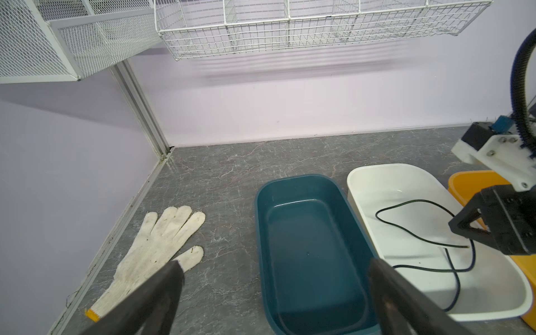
fingertip-to-teal bin @ (317, 253) distance: 0.270 meters
lateral move to align with the white bin @ (391, 184): right: 0.263 meters
sideways offset of the cotton glove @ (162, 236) from fingertips: left: 0.217 meters
remaining stroke from the jaw tips to the white bin @ (391, 184): 0.281 meters
fingers to the cotton glove forward along the approach axis: 0.222 meters
